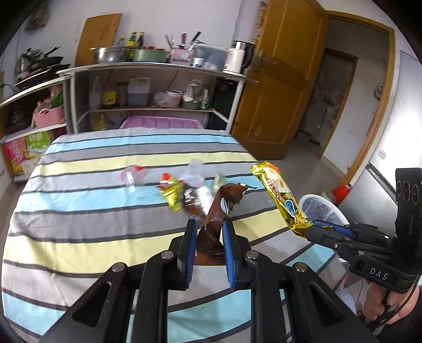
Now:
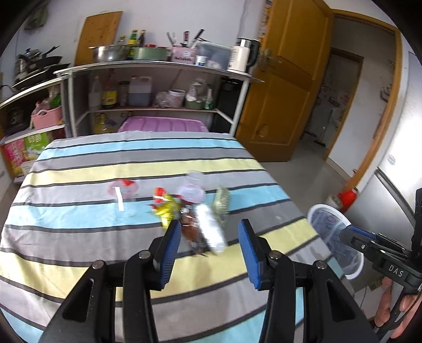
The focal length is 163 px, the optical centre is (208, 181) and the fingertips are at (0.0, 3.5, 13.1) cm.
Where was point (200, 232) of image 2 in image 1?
[202, 210]
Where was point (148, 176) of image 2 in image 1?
[153, 166]
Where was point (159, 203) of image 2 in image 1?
[166, 185]
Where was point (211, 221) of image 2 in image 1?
[211, 200]
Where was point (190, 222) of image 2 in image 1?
[193, 202]
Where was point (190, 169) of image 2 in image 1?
[191, 160]
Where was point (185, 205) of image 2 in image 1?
[187, 189]
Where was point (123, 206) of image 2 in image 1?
[133, 189]
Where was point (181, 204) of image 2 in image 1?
[184, 188]
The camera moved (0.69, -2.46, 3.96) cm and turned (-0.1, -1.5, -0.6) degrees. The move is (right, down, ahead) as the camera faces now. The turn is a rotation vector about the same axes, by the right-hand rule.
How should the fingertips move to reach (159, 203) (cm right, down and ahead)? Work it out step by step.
In image 1: (166, 185)
Lens distortion: small
Corrected for the turn = (166, 185) rotated by (0.1, 1.5, 0.6) degrees = (170, 184)
Shift in y = 184 - 203 = -19 px
Pixels from centre = 184 - 181 = 3 px
Depth = (focal length * move down - pixels from centre * move ahead) / shift = (163 * (-2.46) - 3 * 3.96) / (-19) = (-400.98 - 11.88) / (-19) = -412.86 / (-19) = 21.7 cm
Right of the camera ~ -6.8 cm
Down from the camera ~ 3.1 cm
From the fingertips = (right, down, depth) - fingertips = (-6.8, 3.1, 21.7) - (0.0, 3.5, 13.1) = (-6.8, -0.4, 8.6) cm
Is that point where the fingertips would close? no
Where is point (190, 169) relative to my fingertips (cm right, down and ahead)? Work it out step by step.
In image 1: (191, 160)
Lens distortion: small
Corrected for the turn = (191, 160) rotated by (0.1, 1.5, 0.6) degrees = (196, 160)
Shift in y = 160 - 169 = -9 px, too small to triangulate
Depth ~ 33.0 cm
Right of the camera = (x - centre x) * depth / focal length = (190 - 208) * 33.0 / 163 = -3.6 cm
Down from the camera = (y - centre y) * depth / focal length = (169 - 181) * 33.0 / 163 = -2.4 cm
From the fingertips = (right, down, depth) - fingertips = (-3.6, -2.4, 33.0) - (0.0, 3.5, 13.1) = (-3.6, -5.9, 19.9) cm
Is that point where the fingertips would close? no
